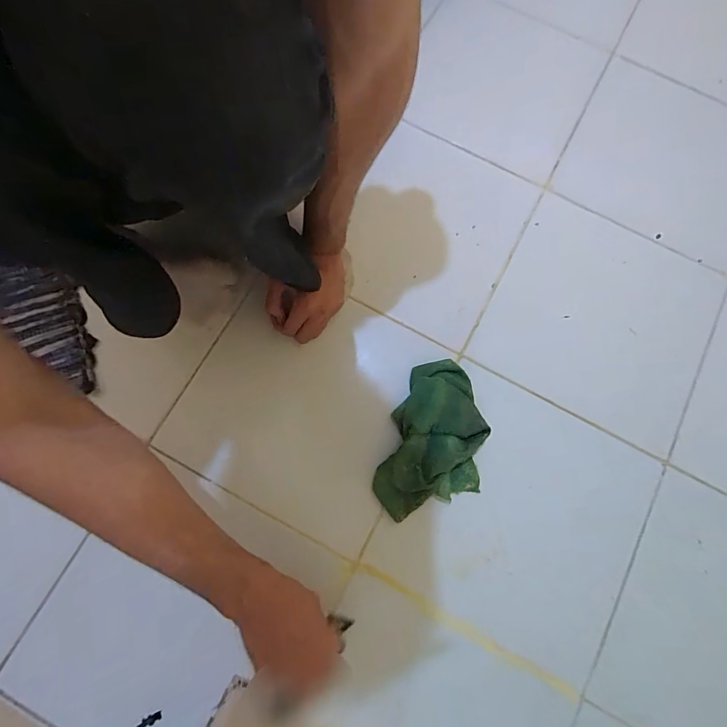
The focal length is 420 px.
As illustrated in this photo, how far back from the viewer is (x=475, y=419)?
507mm

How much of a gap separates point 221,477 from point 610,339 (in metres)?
0.548

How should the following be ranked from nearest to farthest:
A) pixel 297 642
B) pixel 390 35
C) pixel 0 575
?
pixel 390 35
pixel 297 642
pixel 0 575

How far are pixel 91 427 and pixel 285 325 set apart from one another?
264 mm

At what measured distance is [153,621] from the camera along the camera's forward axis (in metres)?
0.504

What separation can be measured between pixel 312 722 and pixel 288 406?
0.346 meters

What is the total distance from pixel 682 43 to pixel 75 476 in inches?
42.84

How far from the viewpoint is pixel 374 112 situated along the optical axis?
0.312 meters

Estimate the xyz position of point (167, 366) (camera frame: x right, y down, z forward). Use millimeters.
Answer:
(-258, 4, 549)

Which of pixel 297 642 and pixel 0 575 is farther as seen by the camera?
pixel 0 575

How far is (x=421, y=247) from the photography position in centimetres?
59.9

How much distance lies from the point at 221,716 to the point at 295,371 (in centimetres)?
39.2

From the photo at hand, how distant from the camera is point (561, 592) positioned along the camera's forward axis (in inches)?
20.54

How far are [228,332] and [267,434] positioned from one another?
14.6cm

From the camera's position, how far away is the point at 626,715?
463 mm

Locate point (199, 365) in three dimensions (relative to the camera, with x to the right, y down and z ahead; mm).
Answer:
(-217, 2, 552)

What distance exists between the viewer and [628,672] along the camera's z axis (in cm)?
47.5

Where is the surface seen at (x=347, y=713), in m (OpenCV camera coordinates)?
(-0.018, 0.384, 0.458)

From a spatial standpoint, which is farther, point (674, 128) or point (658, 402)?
point (674, 128)

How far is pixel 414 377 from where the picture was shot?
53.5 centimetres

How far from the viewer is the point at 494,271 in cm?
59.1

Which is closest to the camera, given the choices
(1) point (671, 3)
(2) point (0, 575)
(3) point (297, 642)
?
(3) point (297, 642)

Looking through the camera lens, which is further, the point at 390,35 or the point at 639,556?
the point at 639,556
